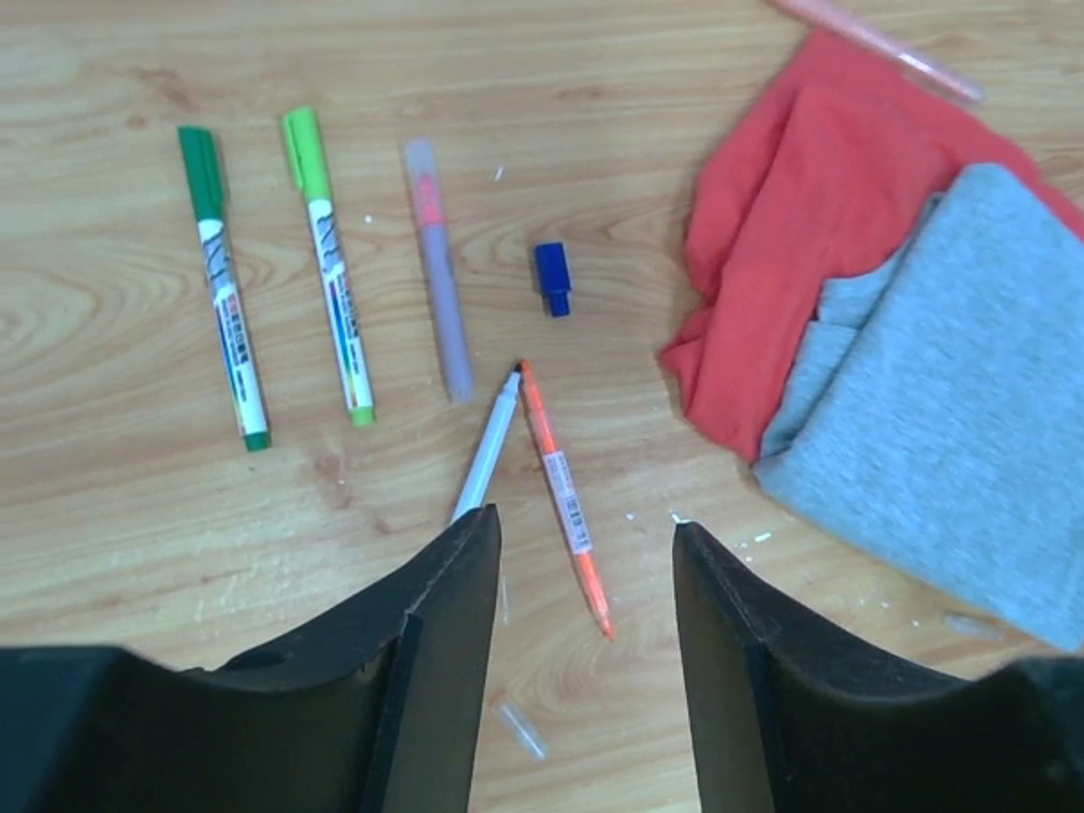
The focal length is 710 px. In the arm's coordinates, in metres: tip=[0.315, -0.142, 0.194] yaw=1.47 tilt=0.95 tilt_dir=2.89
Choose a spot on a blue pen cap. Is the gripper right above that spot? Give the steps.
Blue pen cap: pixel (552, 274)
Where the gripper would land: (508, 498)
Offset right in the image ≈ 0.016 m
Offset up in the image ≈ 0.104 m
Image right, in the arm's axes = (cos(yaw), sin(yaw)) = (cos(1.47), sin(1.47)) = (0.101, 0.995)
Image up, in the arm's axes = (-sin(yaw), cos(yaw)) = (-0.995, 0.101)
Move = offset right × image right + offset up × image up = 0.016 × (0.101, 0.995) + 0.104 × (-0.995, 0.101) = (-0.102, 0.026) m
Target = tip + move = (0.315, -0.142) + (-0.102, 0.026) = (0.213, -0.116) m
Distance to move = √((-0.102)² + 0.026²) = 0.105 m
Lined up (within 0.02 m)? 0.105 ≥ 0.02, so no
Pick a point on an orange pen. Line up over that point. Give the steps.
Orange pen: pixel (552, 457)
Where the gripper would land: (508, 498)
Offset right in the image ≈ 0.019 m
Offset up in the image ≈ 0.020 m
Image right, in the arm's axes = (cos(yaw), sin(yaw)) = (cos(1.47), sin(1.47)) = (0.101, 0.995)
Image up, in the arm's axes = (-sin(yaw), cos(yaw)) = (-0.995, 0.101)
Move = offset right × image right + offset up × image up = 0.019 × (0.101, 0.995) + 0.020 × (-0.995, 0.101) = (-0.018, 0.021) m
Target = tip + move = (0.315, -0.142) + (-0.018, 0.021) = (0.297, -0.121) m
Distance to move = √((-0.018)² + 0.021²) = 0.028 m
Lined up to begin with (within 0.02 m)? 0.028 ≥ 0.02, so no
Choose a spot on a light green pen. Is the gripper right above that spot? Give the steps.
Light green pen: pixel (301, 126)
Where the gripper would land: (508, 498)
Offset right in the image ≈ -0.096 m
Offset up in the image ≈ 0.159 m
Image right, in the arm's axes = (cos(yaw), sin(yaw)) = (cos(1.47), sin(1.47)) = (0.101, 0.995)
Image up, in the arm's axes = (-sin(yaw), cos(yaw)) = (-0.995, 0.101)
Move = offset right × image right + offset up × image up = -0.096 × (0.101, 0.995) + 0.159 × (-0.995, 0.101) = (-0.168, -0.079) m
Target = tip + move = (0.315, -0.142) + (-0.168, -0.079) = (0.147, -0.221) m
Distance to move = √((-0.168)² + (-0.079)²) = 0.186 m
Lined up (within 0.02 m)? 0.186 ≥ 0.02, so no
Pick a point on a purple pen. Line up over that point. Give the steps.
Purple pen: pixel (421, 153)
Where the gripper would land: (508, 498)
Offset right in the image ≈ -0.045 m
Offset up in the image ≈ 0.154 m
Image right, in the arm's axes = (cos(yaw), sin(yaw)) = (cos(1.47), sin(1.47)) = (0.101, 0.995)
Image up, in the arm's axes = (-sin(yaw), cos(yaw)) = (-0.995, 0.101)
Move = offset right × image right + offset up × image up = -0.045 × (0.101, 0.995) + 0.154 × (-0.995, 0.101) = (-0.158, -0.029) m
Target = tip + move = (0.315, -0.142) + (-0.158, -0.029) = (0.157, -0.171) m
Distance to move = √((-0.158)² + (-0.029)²) = 0.161 m
Lined up to begin with (within 0.02 m)? 0.161 ≥ 0.02, so no
